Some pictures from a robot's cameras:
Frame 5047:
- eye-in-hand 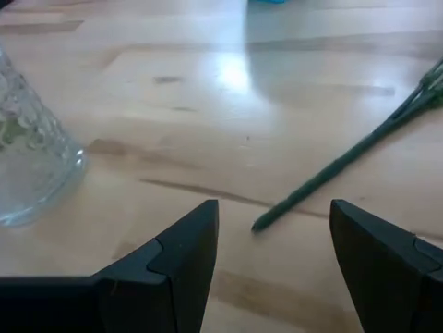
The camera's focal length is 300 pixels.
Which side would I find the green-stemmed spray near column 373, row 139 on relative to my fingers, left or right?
Should be right.

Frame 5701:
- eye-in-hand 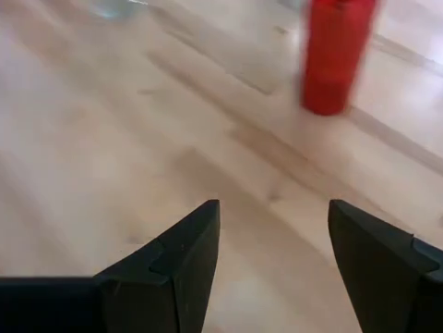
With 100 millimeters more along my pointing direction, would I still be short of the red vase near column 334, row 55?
yes

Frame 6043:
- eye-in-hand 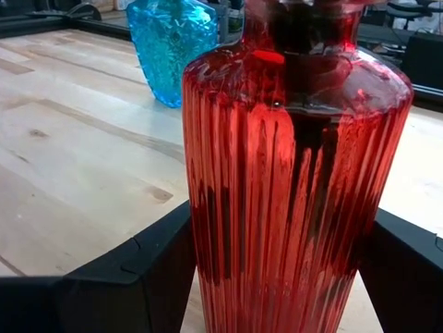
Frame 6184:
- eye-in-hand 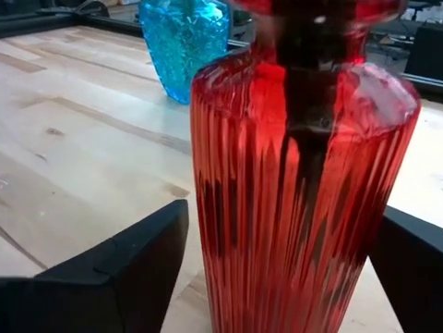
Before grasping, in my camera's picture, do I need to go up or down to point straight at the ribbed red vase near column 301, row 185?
Nudge it up.

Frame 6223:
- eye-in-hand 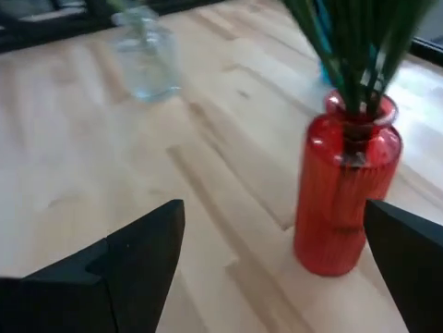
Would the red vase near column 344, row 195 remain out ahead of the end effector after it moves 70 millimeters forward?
no

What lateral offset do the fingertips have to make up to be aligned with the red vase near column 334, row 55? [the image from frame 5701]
53 millimeters right or so.

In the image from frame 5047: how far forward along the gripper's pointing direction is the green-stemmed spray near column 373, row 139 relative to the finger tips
Around 47 millimeters to go.

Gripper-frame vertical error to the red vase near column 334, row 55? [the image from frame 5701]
Target offset 52 millimeters up.

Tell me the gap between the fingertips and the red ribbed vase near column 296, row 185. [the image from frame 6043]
49 millimeters in a straight line.

